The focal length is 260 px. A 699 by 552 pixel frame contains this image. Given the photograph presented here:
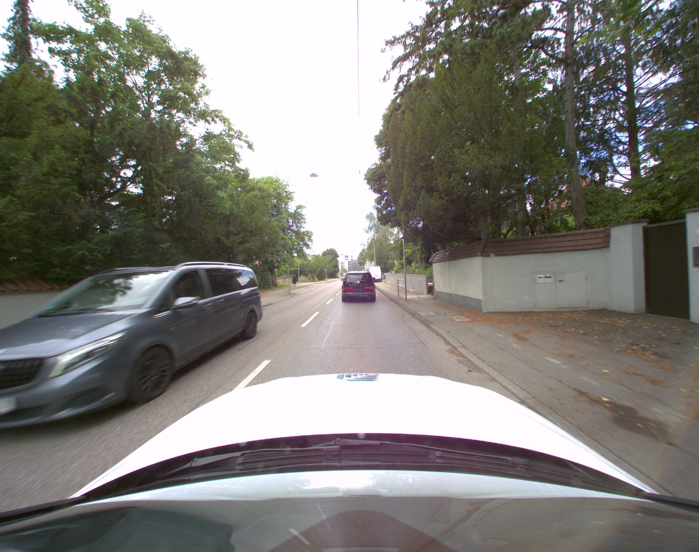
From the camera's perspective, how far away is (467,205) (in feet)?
29.0

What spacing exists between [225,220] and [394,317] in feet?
62.4

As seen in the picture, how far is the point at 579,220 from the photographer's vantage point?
9.14 metres

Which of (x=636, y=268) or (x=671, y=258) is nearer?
(x=671, y=258)

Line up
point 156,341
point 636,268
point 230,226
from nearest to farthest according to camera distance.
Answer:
1. point 156,341
2. point 636,268
3. point 230,226

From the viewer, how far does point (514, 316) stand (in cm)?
699

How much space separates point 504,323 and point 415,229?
5.11 m

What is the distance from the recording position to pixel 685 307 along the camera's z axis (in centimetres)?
538

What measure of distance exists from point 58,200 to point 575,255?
13804 mm

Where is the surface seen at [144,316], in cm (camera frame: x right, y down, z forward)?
(-296, 59, 369)

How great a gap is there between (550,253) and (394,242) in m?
55.3

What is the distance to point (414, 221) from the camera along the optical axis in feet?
29.1

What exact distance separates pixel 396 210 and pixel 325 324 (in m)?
5.39

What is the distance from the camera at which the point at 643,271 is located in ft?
21.1

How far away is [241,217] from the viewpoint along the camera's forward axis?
20.9 metres

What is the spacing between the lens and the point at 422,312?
28.2ft

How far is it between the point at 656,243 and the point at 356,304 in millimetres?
9450

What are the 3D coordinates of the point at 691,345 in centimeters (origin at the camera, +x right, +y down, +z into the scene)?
(531, 110, 412)

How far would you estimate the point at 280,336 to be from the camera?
20.6ft

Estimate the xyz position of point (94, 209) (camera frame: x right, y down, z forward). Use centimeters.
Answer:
(-827, -205, 833)

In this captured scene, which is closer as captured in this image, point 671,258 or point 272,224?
point 671,258

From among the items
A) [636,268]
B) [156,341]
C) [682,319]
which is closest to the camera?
[156,341]

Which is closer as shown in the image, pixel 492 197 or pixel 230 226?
pixel 492 197
